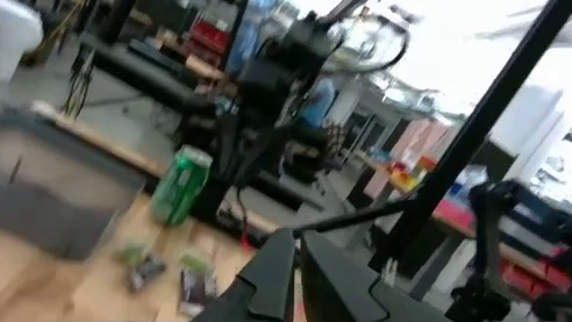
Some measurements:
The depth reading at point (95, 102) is three hundred sixty-nine centimetres.
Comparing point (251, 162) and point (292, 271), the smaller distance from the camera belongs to point (292, 271).
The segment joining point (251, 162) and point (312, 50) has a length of fifteen centimetres.
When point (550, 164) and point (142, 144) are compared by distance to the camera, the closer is point (142, 144).
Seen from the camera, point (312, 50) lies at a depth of forty-five centimetres.
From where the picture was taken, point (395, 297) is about seven centimetres away.
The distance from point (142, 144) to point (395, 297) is three hundred fifty centimetres.
